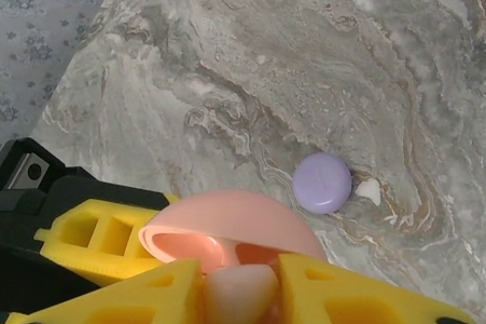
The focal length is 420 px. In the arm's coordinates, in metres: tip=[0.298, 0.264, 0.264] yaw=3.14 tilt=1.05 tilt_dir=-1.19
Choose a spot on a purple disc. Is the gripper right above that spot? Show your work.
Purple disc: at (321, 181)
Where the gripper would land: (239, 275)
Error right in the picture ≈ -0.067 m (measured parallel to the ground, though from here the point appears right of the landing spot)
Error up in the picture ≈ 0.096 m
Picture right, in the arm's axes = (cos(yaw), sin(yaw)) = (cos(3.14), sin(3.14)) = (-1.000, 0.002)
Picture up, in the arm's axes = (-sin(yaw), cos(yaw)) = (-0.002, -1.000)
Move = error right · picture right + error up · picture up = -0.067 · (-1.000, 0.002) + 0.096 · (-0.002, -1.000) = (0.067, -0.096) m
Target = tip + move = (0.298, 0.264) + (0.067, -0.096) = (0.365, 0.168) m
Length of the move = √(0.067² + (-0.096)²) = 0.117 m
Lined up (within 0.02 m)? 0.117 ≥ 0.02, so no
